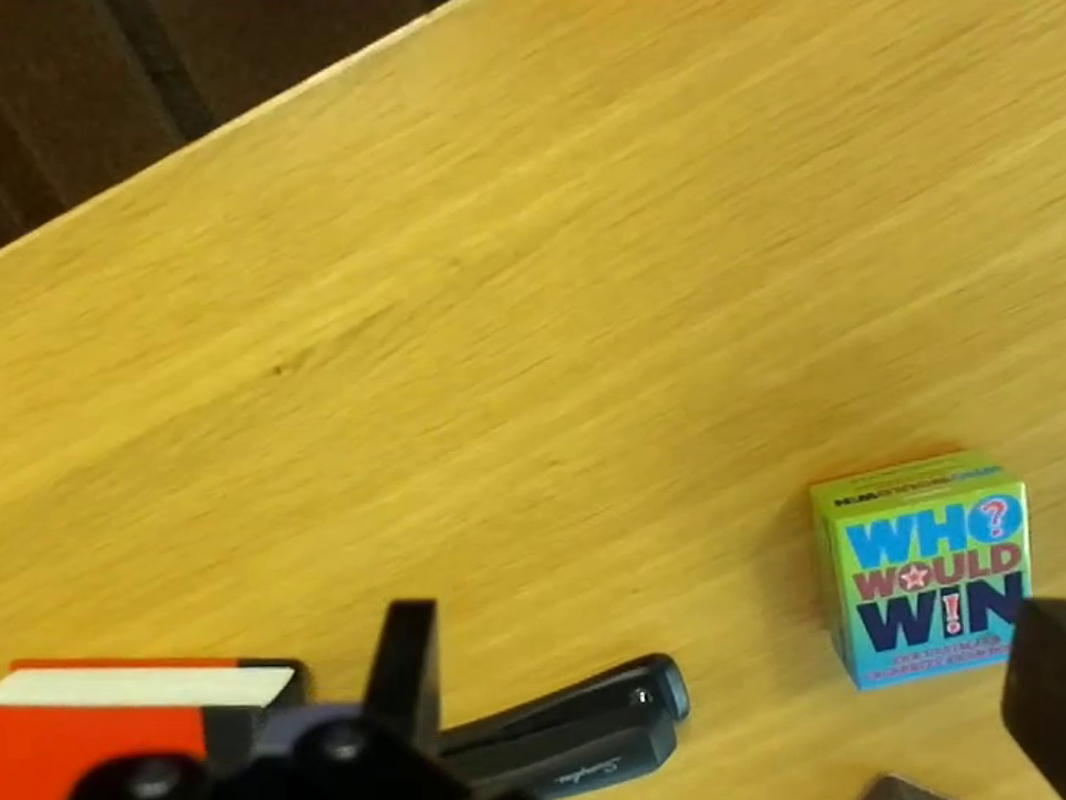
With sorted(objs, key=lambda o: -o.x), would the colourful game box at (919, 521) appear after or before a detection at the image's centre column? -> Before.
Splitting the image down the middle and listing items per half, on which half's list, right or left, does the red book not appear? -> Right.
